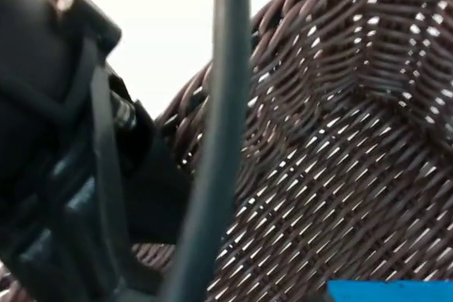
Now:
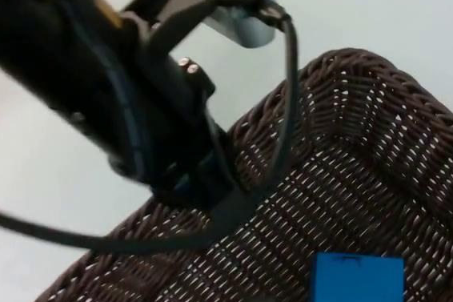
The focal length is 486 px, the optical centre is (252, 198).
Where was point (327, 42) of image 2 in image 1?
out of view
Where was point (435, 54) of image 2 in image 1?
out of view
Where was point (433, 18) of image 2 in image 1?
out of view
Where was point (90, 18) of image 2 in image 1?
out of view
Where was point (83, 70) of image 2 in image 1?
out of view
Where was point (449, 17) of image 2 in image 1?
out of view
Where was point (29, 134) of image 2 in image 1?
out of view
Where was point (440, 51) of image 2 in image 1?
out of view
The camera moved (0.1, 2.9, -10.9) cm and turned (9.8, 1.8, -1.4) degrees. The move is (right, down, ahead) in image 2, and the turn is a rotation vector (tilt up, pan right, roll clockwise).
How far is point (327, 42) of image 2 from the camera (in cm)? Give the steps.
Same point in image 1: out of view, so can't triangulate
Depth: about 47.8 cm
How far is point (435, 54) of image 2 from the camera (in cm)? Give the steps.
Same point in image 1: out of view, so can't triangulate
Depth: about 46.6 cm
